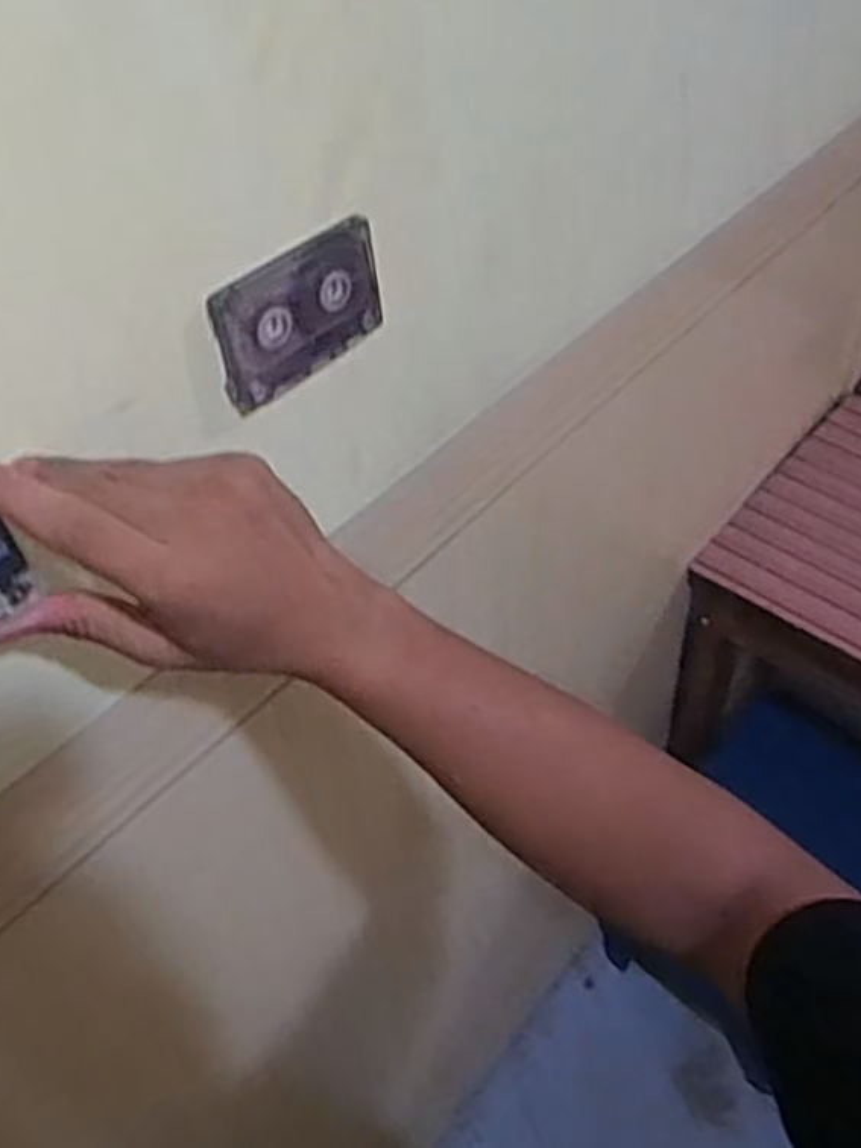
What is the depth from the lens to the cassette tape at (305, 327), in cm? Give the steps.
Opposite edges: (219, 355), (376, 266)
Real size across the view ≈ 9.2 cm
Size in pixels = √((376 - 219)² + (355 - 266)²) = 180 px
Focal length ≈ 1030 px
Distance from the camera = focal length × real size / size in pixels = 1030 × 9.2 / 180 = 52.6 cm
